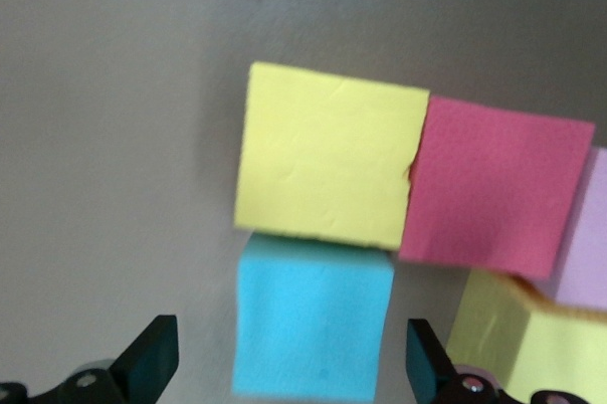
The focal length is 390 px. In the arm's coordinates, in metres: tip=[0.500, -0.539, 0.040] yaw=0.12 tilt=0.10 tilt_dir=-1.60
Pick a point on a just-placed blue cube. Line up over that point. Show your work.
Just-placed blue cube: pixel (310, 324)
Going straight down, the gripper lands at: (293, 339)
Offset right in the image ~ 0.008 m
Offset up in the image ~ 0.015 m
Image right, in the arm's axes = (cos(yaw), sin(yaw)) = (cos(0.12), sin(0.12)) = (0.993, 0.120)
Image up, in the arm's axes = (-sin(yaw), cos(yaw)) = (-0.120, 0.993)
Move = offset right * image right + offset up * image up = 0.008 * (0.993, 0.120) + 0.015 * (-0.120, 0.993) = (0.006, 0.016) m
Goal = tip + move = (0.500, -0.539) + (0.006, 0.016) = (0.506, -0.523) m
Length of the move = sqrt(0.006**2 + 0.016**2) = 0.017 m
Lined up already (within 0.02 m)? 0.017 < 0.02, so yes
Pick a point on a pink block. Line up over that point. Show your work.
Pink block: pixel (498, 186)
Going straight down, the gripper lands at: (293, 339)
Offset right in the image ~ 0.077 m
Offset up in the image ~ 0.066 m
Image right, in the arm's axes = (cos(yaw), sin(yaw)) = (cos(0.12), sin(0.12)) = (0.993, 0.120)
Image up, in the arm's axes = (-sin(yaw), cos(yaw)) = (-0.120, 0.993)
Move = offset right * image right + offset up * image up = 0.077 * (0.993, 0.120) + 0.066 * (-0.120, 0.993) = (0.069, 0.075) m
Goal = tip + move = (0.500, -0.539) + (0.069, 0.075) = (0.569, -0.464) m
Length of the move = sqrt(0.069**2 + 0.075**2) = 0.102 m
Lined up already (within 0.02 m)? 0.102 >= 0.02, so no
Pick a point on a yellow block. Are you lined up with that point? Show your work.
Yellow block: pixel (546, 359)
Going straight down, the gripper lands at: (293, 339)
Offset right in the image ~ 0.103 m
Offset up in the image ~ -0.005 m
Image right, in the arm's axes = (cos(yaw), sin(yaw)) = (cos(0.12), sin(0.12)) = (0.993, 0.120)
Image up, in the arm's axes = (-sin(yaw), cos(yaw)) = (-0.120, 0.993)
Move = offset right * image right + offset up * image up = 0.103 * (0.993, 0.120) + (-0.005) * (-0.120, 0.993) = (0.103, 0.007) m
Goal = tip + move = (0.500, -0.539) + (0.103, 0.007) = (0.603, -0.532) m
Length of the move = sqrt(0.103**2 + 0.007**2) = 0.103 m
Lined up (within 0.02 m)? 0.103 >= 0.02, so no
